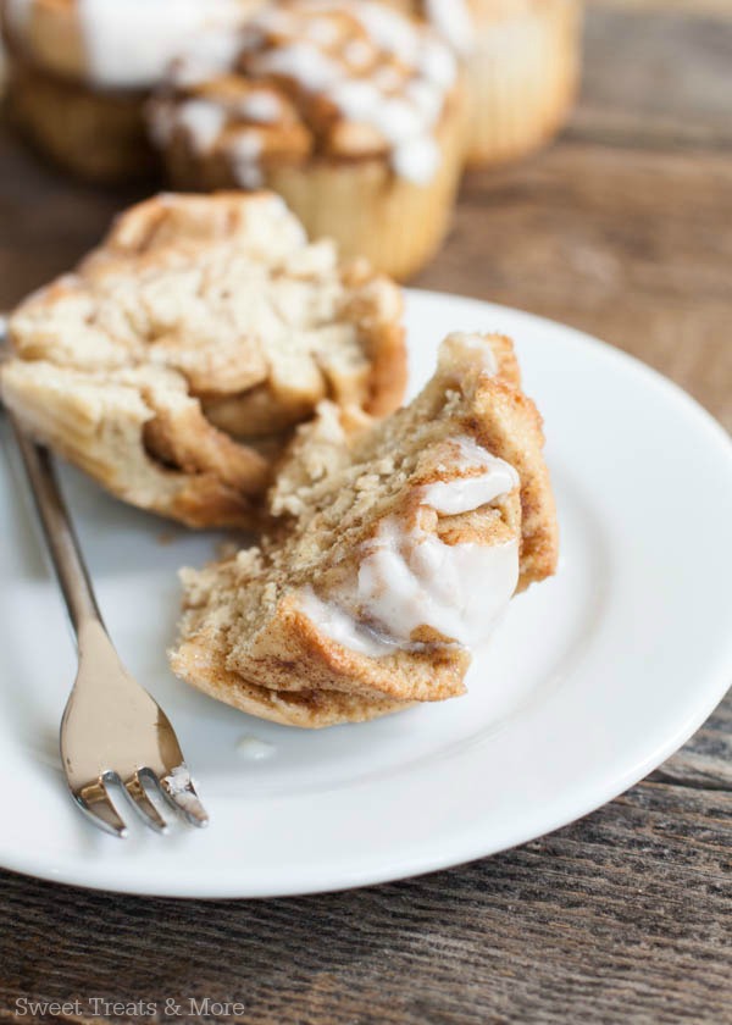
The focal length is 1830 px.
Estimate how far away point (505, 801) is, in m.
0.28
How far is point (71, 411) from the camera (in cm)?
33.4
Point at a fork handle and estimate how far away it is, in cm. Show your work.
Location: (56, 530)
Endpoints: (10, 410), (88, 620)
Apparent span = √((88 - 10)² + (620 - 410)²) = 224 px
Real span ≈ 4.1 cm
Distance = focal length × real span / apparent span = 1830 × 4.1 / 224 = 33.5 cm
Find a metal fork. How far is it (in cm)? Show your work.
Location: (105, 688)
Endpoints: (10, 410), (153, 827)
Apparent span = √((153 - 10)² + (827 - 410)²) = 441 px
Real span ≈ 7.0 cm
Distance = focal length × real span / apparent span = 1830 × 7.0 / 441 = 29.0 cm
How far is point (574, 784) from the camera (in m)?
0.28
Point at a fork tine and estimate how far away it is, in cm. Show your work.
Location: (183, 797)
Endpoints: (153, 773), (206, 825)
Apparent span = √((206 - 153)² + (825 - 773)²) = 74 px
Real span ≈ 1.1 cm
Distance = focal length × real span / apparent span = 1830 × 1.1 / 74 = 27.2 cm
